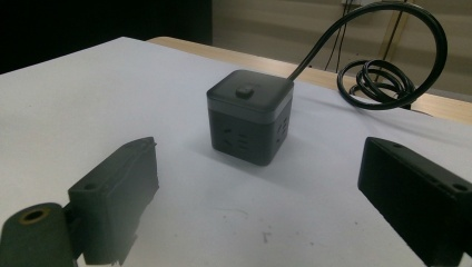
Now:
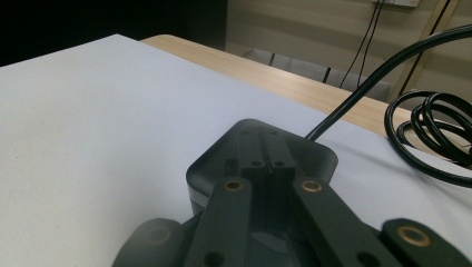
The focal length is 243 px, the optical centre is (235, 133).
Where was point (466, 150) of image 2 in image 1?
[395, 97]
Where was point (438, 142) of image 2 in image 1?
[374, 93]
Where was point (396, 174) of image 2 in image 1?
[343, 110]
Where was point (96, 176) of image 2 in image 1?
[137, 123]
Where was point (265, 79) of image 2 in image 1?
[250, 64]
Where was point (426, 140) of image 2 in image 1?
[368, 93]
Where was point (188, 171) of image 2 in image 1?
[209, 93]
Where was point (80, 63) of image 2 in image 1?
[101, 59]
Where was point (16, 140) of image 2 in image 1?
[71, 108]
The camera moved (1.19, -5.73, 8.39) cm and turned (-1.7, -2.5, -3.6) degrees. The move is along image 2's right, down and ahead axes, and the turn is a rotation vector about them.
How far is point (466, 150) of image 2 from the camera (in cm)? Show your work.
Match in image 1: (395, 97)
Lens distortion: small
Without the rotation = (395, 97) rotated by (1.7, 2.5, 3.6) degrees = (414, 99)
Shift in x = 414 - 466 = -52 px
Pixels from centre = 414 - 235 = 179 px
Depth = (focal length * move right - pixels from centre * move ahead) / shift = (243 * 1.19 - 179 * 8.39) / (-52) = (289.17 - 1501.81) / (-52) = -1212.64 / (-52) = 23.3 cm
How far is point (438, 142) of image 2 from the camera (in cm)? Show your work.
Match in image 1: (374, 93)
Lens distortion: small
Without the rotation = (374, 93) rotated by (1.7, 2.5, 3.6) degrees = (392, 94)
Shift in y = 94 - 142 = -48 px
Pixels from centre = 94 - 133 = -39 px
Depth = (focal length * move down - pixels from centre * move ahead) / shift = (243 * (-5.73) - (-39) * 8.39) / (-48) = (-1392.39 - (-327.21)) / (-48) = -1065.18 / (-48) = 22.2 cm
